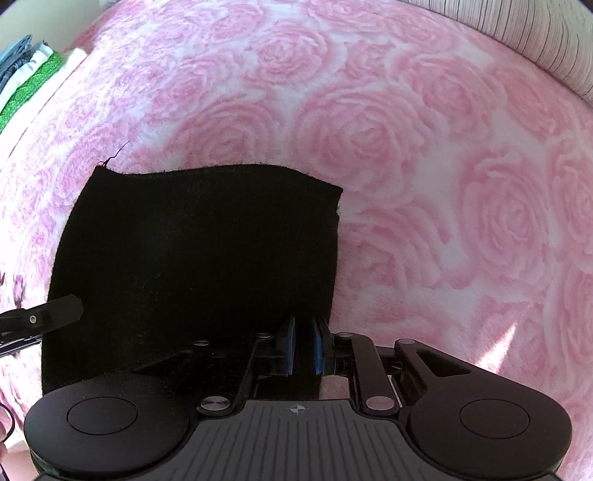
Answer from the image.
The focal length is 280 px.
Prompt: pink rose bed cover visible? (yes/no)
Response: yes

